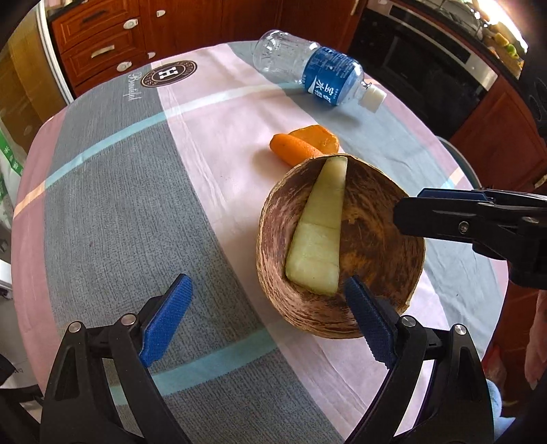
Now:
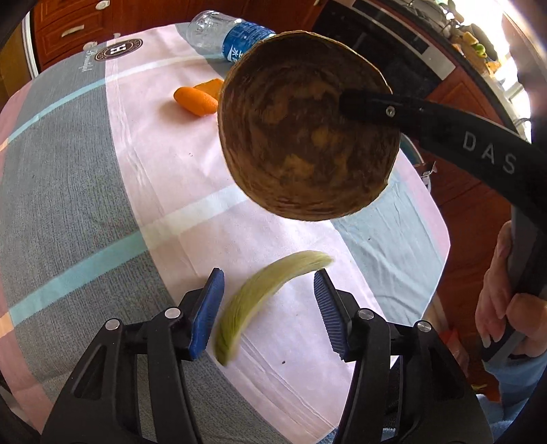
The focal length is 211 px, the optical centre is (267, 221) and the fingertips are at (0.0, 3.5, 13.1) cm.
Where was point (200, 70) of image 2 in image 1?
[283, 105]
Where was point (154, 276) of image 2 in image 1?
[285, 371]
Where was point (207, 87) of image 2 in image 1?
[306, 134]
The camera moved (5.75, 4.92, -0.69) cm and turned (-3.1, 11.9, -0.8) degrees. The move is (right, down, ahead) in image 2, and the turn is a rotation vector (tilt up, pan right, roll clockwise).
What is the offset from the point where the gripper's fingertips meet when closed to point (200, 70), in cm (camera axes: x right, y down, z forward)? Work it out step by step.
Same point in image 1: (283, 105)
Lens distortion: too large to triangulate
Depth by eye: about 19.3 cm
Right of the camera: about -8.0 cm
Down from the camera: about -18.0 cm
From the fingertips = (right, down, depth) - fingertips = (-8.0, -18.0, 19.3) - (0.0, 3.5, 13.1) = (-8.0, -21.5, 6.2) cm
Would closing now pinch that exact spot? no
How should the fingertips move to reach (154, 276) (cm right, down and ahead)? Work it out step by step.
Same point in image 1: (285, 371)
Lens distortion: too large to triangulate
Depth by eye: about 11.2 cm
Right of the camera: about -7.0 cm
Down from the camera: about 3.4 cm
From the fingertips = (right, down, depth) - fingertips = (-7.0, 3.4, 11.2) - (0.0, 3.5, 13.1) = (-7.0, -0.1, -1.9) cm
Would closing now pinch that exact spot? no
